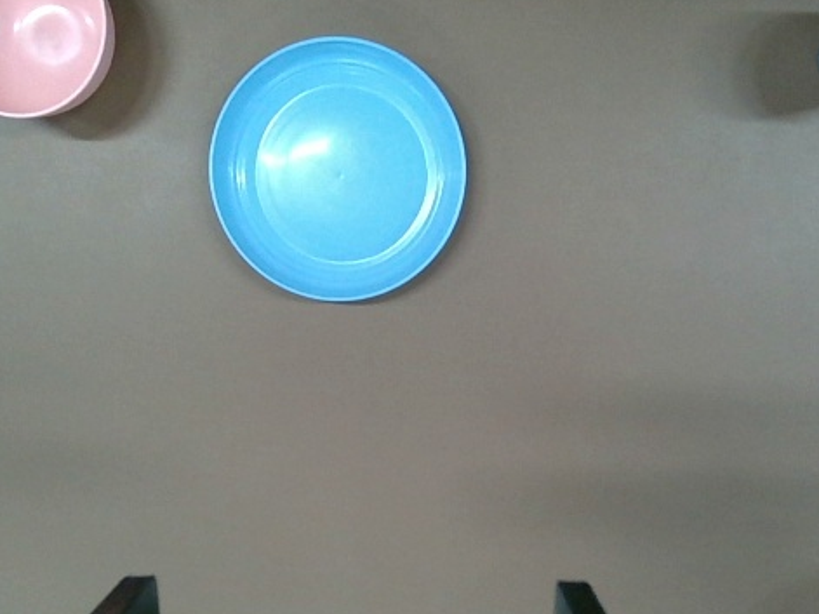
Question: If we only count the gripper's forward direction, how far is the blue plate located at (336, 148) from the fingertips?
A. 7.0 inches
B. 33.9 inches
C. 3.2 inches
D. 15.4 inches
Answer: D

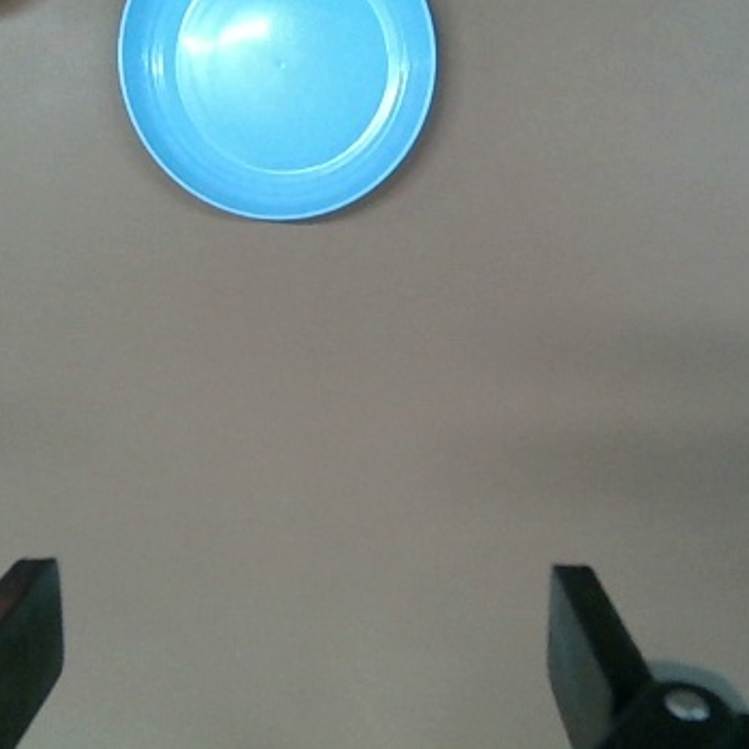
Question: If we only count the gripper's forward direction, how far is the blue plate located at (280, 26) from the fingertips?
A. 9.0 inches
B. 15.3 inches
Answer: B

